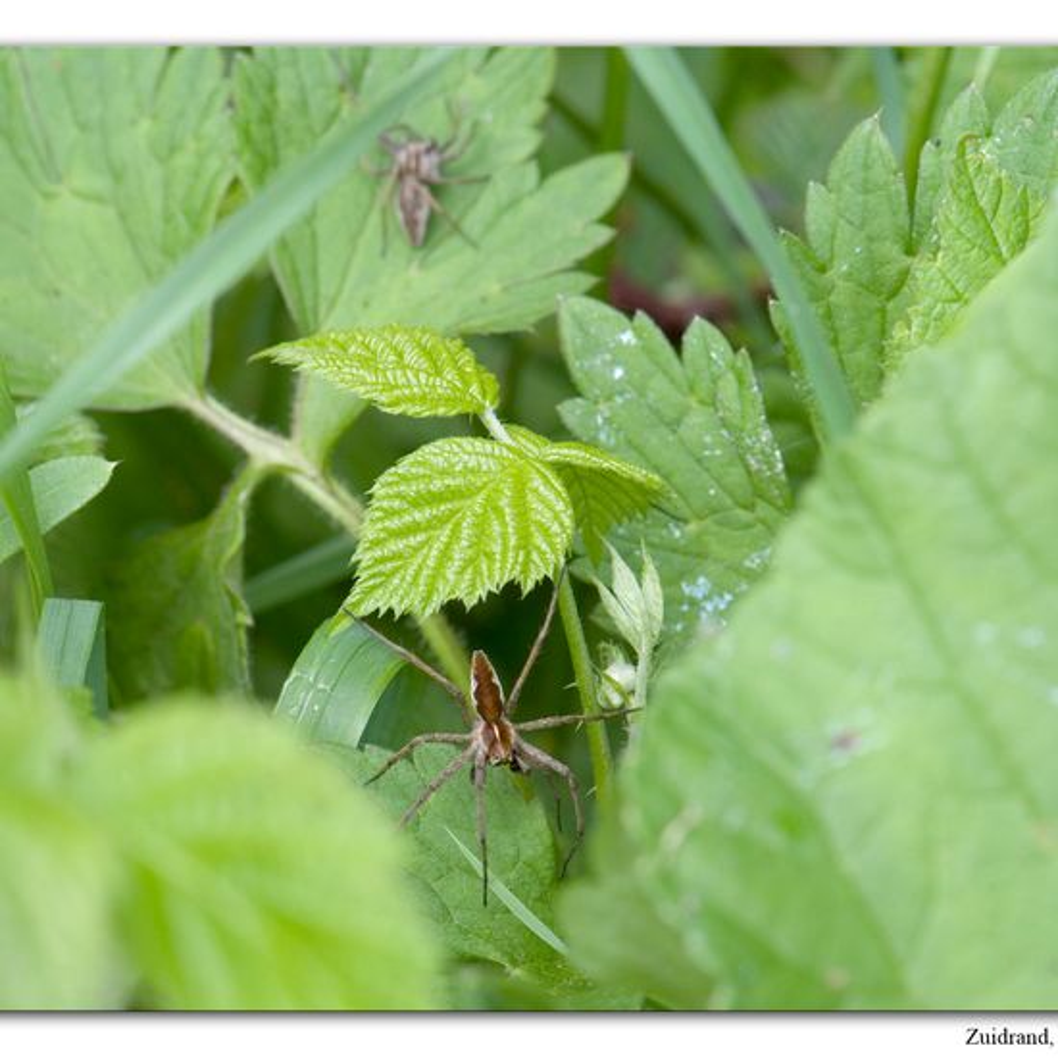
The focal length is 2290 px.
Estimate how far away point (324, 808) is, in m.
0.156
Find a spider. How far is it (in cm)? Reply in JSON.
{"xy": [493, 735], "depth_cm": 21.6}
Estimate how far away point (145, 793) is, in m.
0.158
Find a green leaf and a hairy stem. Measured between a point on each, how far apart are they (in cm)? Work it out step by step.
Green leaf: pixel (366, 226), depth: about 27.0 cm
Hairy stem: pixel (324, 499), depth: about 25.4 cm
Gap in the image plane: about 3.3 cm
Depth gap = 27.0 - 25.4 = 1.6 cm
Straight-line distance = sqrt(gap in the image plane^2 + depth gap^2) = sqrt(3.3^2 + 1.6^2) = 3.7 cm
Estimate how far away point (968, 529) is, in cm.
17.0
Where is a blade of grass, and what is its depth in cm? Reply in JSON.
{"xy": [747, 222], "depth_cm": 20.3}
